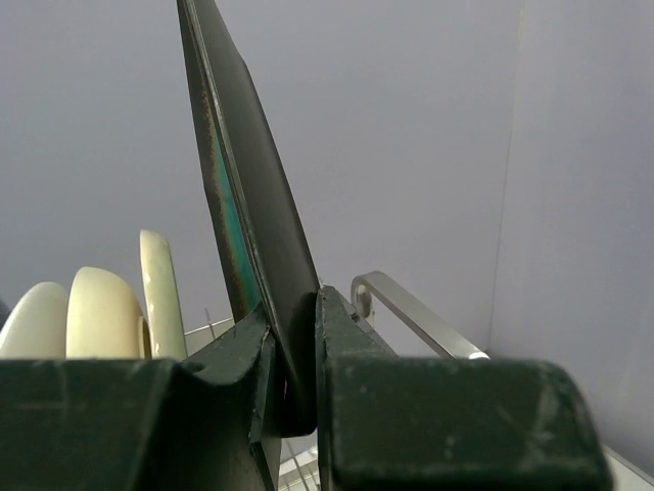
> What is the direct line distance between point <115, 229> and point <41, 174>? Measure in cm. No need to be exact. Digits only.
9
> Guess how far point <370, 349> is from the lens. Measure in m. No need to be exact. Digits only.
0.09
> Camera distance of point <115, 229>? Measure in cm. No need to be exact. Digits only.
45
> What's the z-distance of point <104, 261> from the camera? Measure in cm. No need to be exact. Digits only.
46
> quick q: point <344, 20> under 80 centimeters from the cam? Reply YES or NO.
YES.
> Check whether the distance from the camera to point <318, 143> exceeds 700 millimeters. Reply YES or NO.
NO.
